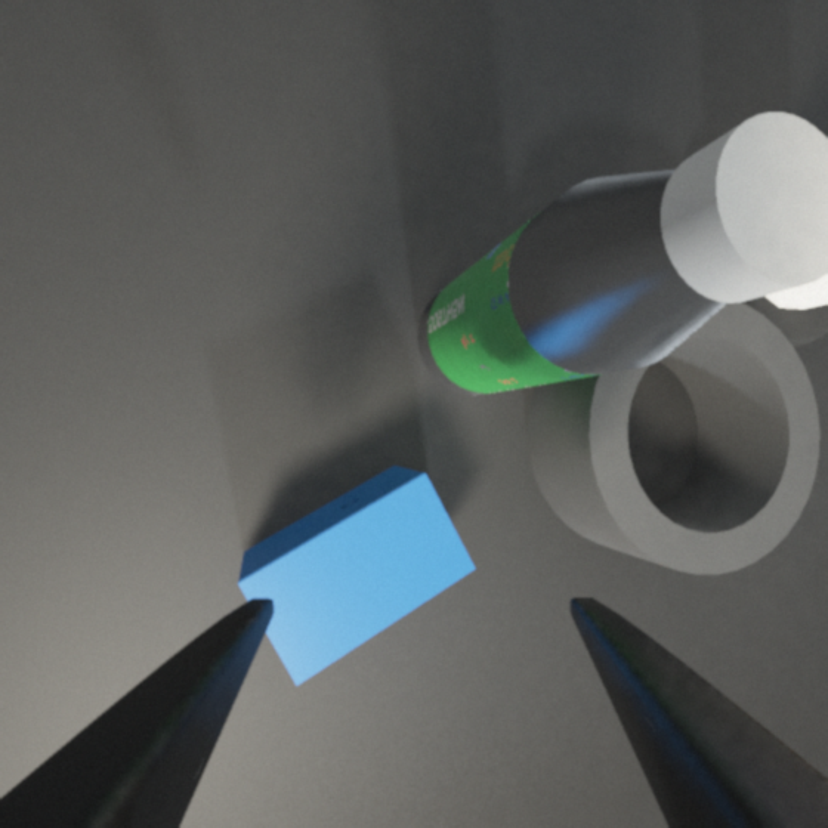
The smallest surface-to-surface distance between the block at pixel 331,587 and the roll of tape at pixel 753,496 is 5.3 cm.
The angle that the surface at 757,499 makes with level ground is 90 deg.
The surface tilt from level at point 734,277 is 90 deg.
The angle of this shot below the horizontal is 75 deg.
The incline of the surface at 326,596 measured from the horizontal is 0 deg.
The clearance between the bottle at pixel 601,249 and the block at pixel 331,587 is 3.9 cm.
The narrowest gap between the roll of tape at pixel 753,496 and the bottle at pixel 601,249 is 1.1 cm.
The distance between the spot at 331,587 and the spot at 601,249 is 12.6 cm.
